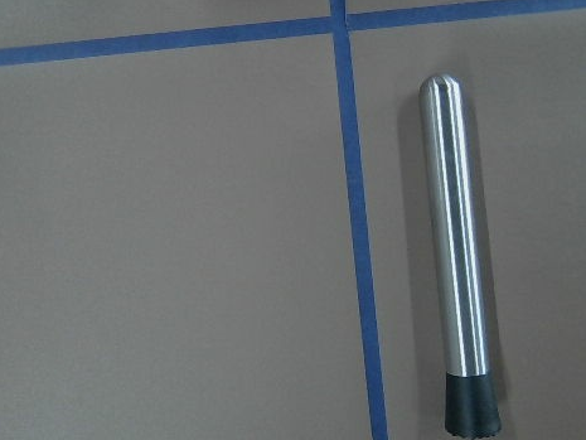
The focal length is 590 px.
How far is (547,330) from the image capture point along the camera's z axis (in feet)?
1.168

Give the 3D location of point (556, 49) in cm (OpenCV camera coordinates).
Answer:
(15.7, -10.2, 34.9)

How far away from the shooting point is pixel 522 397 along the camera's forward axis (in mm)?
357

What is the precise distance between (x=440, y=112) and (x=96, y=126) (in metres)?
0.201

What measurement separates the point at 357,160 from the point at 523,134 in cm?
10.1

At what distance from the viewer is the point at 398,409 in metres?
0.357

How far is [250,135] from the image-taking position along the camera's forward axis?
0.349 metres

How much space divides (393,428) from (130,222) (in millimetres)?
202

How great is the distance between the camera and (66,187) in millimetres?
349

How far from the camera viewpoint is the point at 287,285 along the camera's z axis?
35.3cm

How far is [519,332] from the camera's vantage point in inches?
14.01

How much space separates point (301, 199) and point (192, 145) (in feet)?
0.238

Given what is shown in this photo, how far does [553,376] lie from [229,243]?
21.3cm

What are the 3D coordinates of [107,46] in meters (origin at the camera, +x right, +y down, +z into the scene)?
(-0.109, -0.102, 0.346)

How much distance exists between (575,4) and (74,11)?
0.296 metres

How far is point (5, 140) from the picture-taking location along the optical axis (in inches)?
13.68

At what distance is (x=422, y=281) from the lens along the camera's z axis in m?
0.354

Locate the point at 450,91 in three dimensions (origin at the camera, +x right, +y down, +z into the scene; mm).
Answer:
(90, -73, 334)
